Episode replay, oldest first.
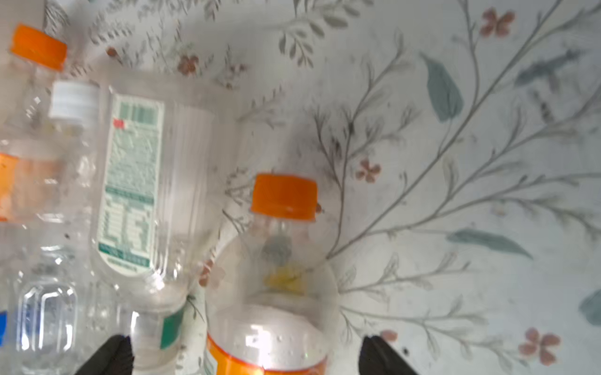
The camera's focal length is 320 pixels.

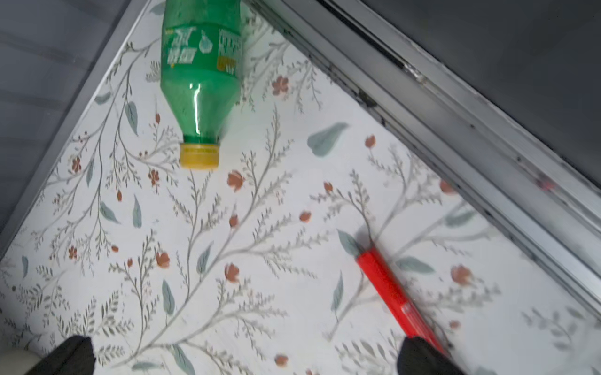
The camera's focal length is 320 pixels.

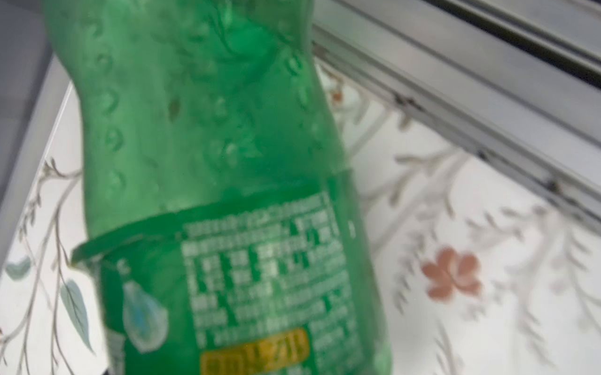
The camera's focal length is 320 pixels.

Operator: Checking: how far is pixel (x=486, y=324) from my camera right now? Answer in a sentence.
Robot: From the lens, pixel (x=486, y=324) is about 9.7cm away.
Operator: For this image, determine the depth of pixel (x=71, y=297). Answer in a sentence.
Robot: Pixel (x=71, y=297) has a depth from the camera of 13.7cm.
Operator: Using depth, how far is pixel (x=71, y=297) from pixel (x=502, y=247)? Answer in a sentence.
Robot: Between pixel (x=71, y=297) and pixel (x=502, y=247), the distance is 17.0cm.
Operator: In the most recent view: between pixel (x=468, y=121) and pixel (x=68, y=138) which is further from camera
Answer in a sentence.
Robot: Of pixel (x=468, y=121) and pixel (x=68, y=138), the more distant from the viewpoint is pixel (x=68, y=138).
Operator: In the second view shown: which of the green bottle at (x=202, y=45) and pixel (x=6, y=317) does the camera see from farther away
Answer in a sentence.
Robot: When the green bottle at (x=202, y=45) and pixel (x=6, y=317) are compared by camera distance, the farther is pixel (x=6, y=317).
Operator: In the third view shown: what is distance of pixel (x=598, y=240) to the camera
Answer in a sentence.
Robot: The distance between the camera and pixel (x=598, y=240) comes out to 9.0cm.
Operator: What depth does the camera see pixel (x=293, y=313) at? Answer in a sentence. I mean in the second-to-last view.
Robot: From where the picture was taken, pixel (x=293, y=313) is about 25.5cm away.
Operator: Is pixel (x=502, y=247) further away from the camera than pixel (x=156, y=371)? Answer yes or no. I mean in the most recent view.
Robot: Yes.
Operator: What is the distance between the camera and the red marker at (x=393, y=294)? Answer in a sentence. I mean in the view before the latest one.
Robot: Looking through the camera, the red marker at (x=393, y=294) is about 22.2cm away.
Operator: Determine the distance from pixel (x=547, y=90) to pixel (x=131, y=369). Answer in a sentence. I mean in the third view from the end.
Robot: A string stretched from pixel (x=547, y=90) to pixel (x=131, y=369) would measure 19.5cm.
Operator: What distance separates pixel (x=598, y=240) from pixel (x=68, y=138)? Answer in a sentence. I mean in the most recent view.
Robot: From pixel (x=598, y=240) to pixel (x=68, y=138) it is 18.2cm.
